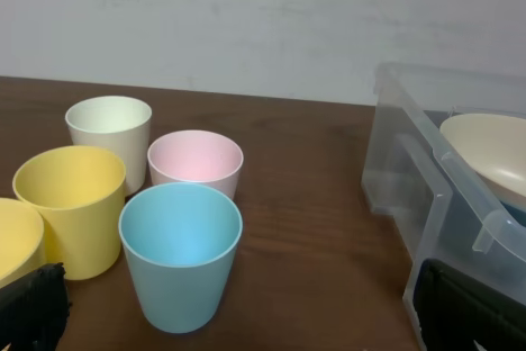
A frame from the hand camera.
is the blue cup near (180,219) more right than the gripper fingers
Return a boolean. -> false
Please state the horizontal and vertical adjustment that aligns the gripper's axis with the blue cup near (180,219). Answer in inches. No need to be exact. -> Move the gripper 2 in left and 4 in down.
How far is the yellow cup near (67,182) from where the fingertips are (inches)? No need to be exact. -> Roughly 10 in.
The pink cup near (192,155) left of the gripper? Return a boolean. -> true
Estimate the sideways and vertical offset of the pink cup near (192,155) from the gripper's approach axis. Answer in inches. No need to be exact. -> The alignment correction needed for the pink cup near (192,155) in the gripper's frame is 1 in left and 3 in down.
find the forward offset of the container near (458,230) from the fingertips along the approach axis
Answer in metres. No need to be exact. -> Around 0.11 m forward.
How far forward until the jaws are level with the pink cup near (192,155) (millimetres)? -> Still 228 mm.
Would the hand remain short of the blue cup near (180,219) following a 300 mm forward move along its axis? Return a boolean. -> false
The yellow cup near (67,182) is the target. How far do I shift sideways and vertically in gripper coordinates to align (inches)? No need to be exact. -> Shift 5 in left and 3 in down.
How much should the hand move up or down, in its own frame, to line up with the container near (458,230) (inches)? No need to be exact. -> The gripper should go 3 in down.
